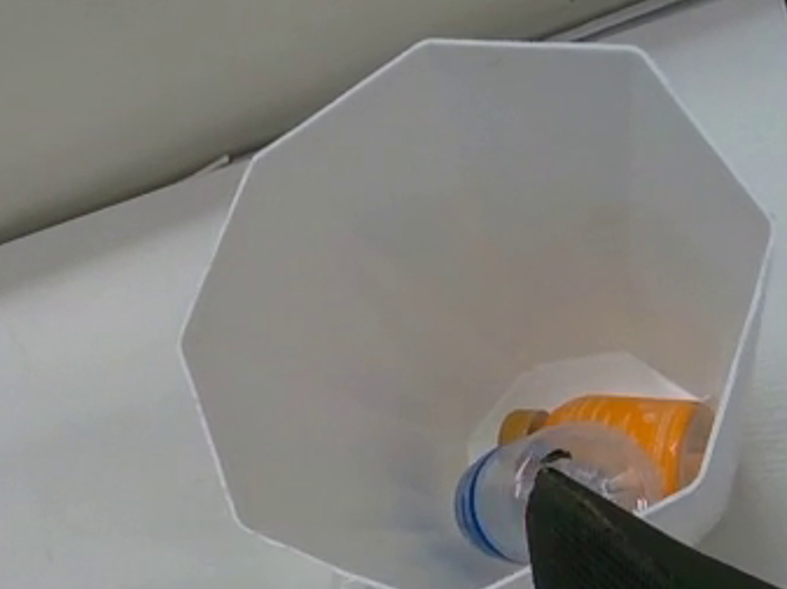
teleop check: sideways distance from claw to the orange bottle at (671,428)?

Roughly 20.7 centimetres to the right for the orange bottle at (671,428).

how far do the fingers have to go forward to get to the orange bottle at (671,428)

Looks like 20.6 centimetres.

